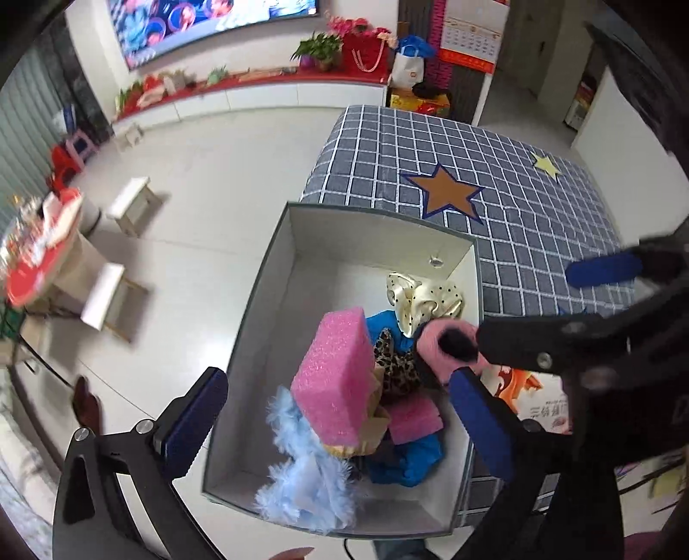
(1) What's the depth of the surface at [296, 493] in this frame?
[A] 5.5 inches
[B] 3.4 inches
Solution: [A]
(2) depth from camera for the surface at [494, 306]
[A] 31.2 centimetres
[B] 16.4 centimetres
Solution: [A]
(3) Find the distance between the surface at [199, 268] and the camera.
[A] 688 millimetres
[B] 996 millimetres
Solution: [B]
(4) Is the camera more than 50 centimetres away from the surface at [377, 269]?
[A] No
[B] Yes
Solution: [A]
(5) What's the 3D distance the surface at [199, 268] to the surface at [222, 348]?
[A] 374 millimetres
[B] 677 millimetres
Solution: [A]
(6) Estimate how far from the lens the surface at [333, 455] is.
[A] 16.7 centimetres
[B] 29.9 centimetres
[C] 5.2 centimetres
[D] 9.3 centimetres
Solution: [A]
